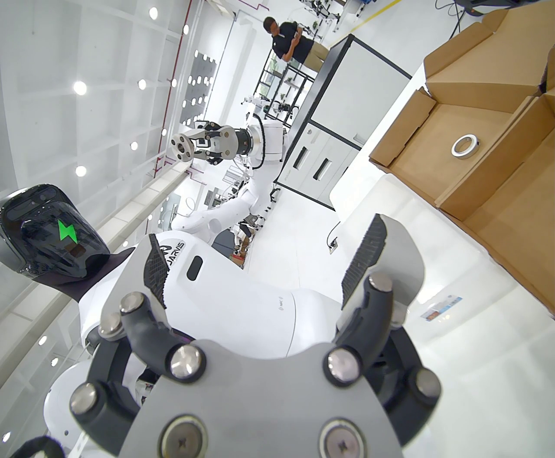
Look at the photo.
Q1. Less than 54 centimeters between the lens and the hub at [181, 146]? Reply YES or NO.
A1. YES.

